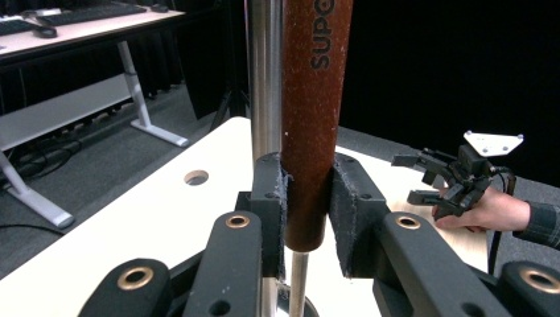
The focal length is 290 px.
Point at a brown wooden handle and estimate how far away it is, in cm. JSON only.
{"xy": [316, 23], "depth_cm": 7.3}
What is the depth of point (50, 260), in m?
0.424
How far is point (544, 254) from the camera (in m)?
1.196
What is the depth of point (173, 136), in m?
1.842
